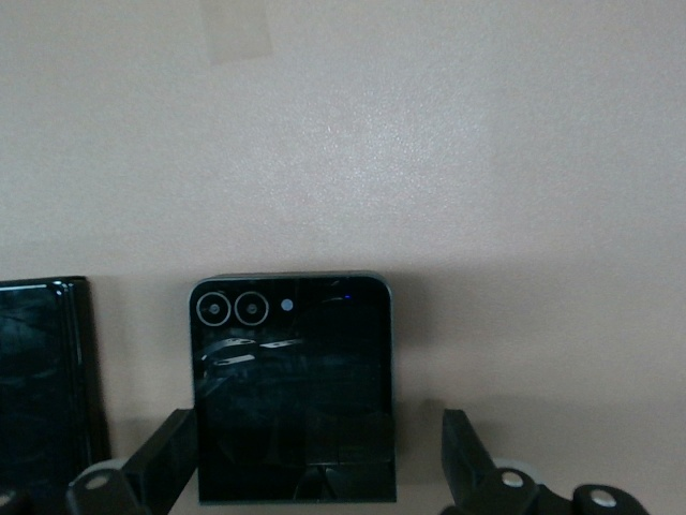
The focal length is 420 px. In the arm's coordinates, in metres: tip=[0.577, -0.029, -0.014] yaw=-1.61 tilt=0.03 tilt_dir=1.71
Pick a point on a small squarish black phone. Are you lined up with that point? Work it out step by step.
Small squarish black phone: pixel (292, 386)
Where the gripper would land: (320, 419)
Gap right in the image ≈ -0.007 m
Gap up in the image ≈ 0.024 m
Image right, in the arm's axes = (cos(yaw), sin(yaw)) = (cos(-1.61), sin(-1.61)) = (-0.039, -0.999)
Image up, in the arm's axes = (-sin(yaw), cos(yaw)) = (0.999, -0.039)
Move = gap right × image right + gap up × image up = -0.007 × (-0.039, -0.999) + 0.024 × (0.999, -0.039) = (0.024, 0.006) m
Target = tip + move = (0.577, -0.029) + (0.024, 0.006) = (0.601, -0.023) m
Distance to move = √(0.024² + 0.006²) = 0.025 m
Lined up (within 0.02 m)? 0.025 ≥ 0.02, so no
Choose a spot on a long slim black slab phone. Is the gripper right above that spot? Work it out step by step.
Long slim black slab phone: pixel (44, 376)
Where the gripper would land: (320, 419)
Gap right in the image ≈ -0.099 m
Gap up in the image ≈ 0.024 m
Image right, in the arm's axes = (cos(yaw), sin(yaw)) = (cos(-1.61), sin(-1.61)) = (-0.039, -0.999)
Image up, in the arm's axes = (-sin(yaw), cos(yaw)) = (0.999, -0.039)
Move = gap right × image right + gap up × image up = -0.099 × (-0.039, -0.999) + 0.024 × (0.999, -0.039) = (0.028, 0.098) m
Target = tip + move = (0.577, -0.029) + (0.028, 0.098) = (0.605, 0.069) m
Distance to move = √(0.028² + 0.098²) = 0.102 m
Lined up (within 0.02 m)? 0.102 ≥ 0.02, so no
